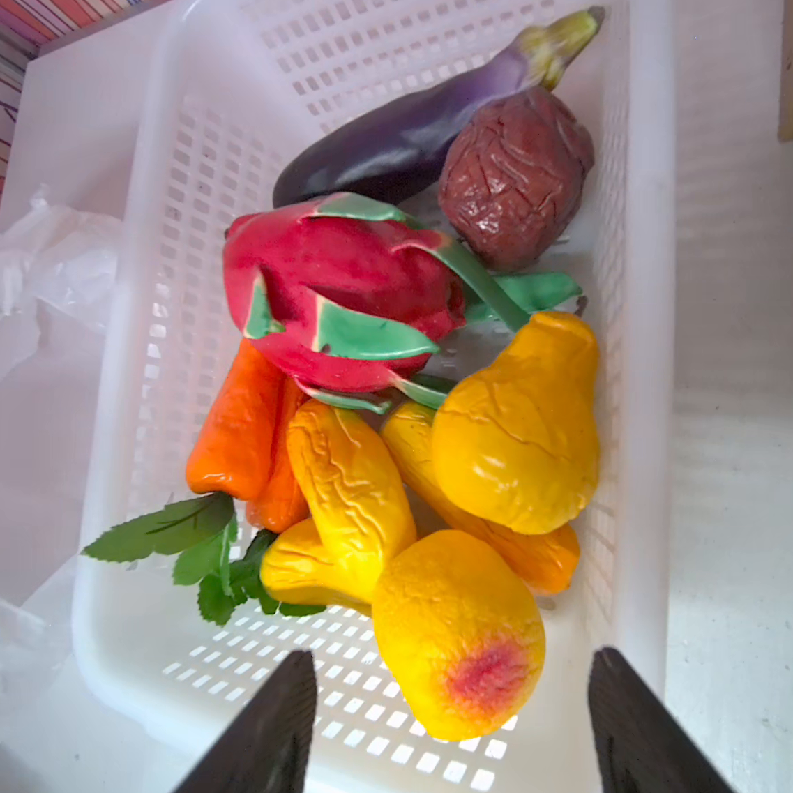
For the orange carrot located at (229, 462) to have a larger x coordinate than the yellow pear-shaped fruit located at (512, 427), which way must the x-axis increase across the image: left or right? Left
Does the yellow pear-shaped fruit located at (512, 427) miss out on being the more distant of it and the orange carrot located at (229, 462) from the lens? Yes
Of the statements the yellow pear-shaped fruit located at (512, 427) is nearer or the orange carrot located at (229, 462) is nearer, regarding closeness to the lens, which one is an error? The orange carrot is nearer
